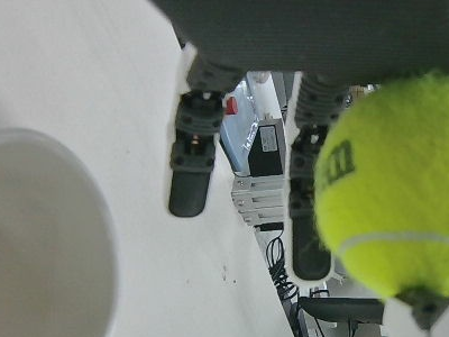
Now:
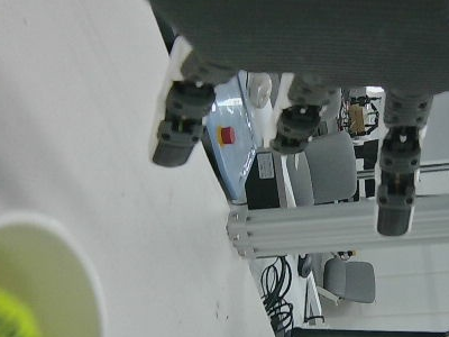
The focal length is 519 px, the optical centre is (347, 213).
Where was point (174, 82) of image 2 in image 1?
moved
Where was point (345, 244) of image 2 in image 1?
hidden
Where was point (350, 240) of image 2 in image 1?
hidden
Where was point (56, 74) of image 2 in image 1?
[59, 27]
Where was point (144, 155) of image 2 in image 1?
[148, 115]
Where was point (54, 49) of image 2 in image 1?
[56, 2]
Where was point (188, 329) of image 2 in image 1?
[195, 289]
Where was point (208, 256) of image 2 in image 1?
[213, 220]
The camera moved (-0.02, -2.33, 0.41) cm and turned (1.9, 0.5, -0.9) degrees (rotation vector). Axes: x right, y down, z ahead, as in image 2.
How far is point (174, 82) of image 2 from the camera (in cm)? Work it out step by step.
Same point in image 1: it moved, so can't triangulate
Depth by eye ≈ 17.3 cm
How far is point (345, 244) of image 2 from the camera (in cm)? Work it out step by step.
Same point in image 1: hidden, so can't triangulate
Depth by eye ≈ 65.2 cm
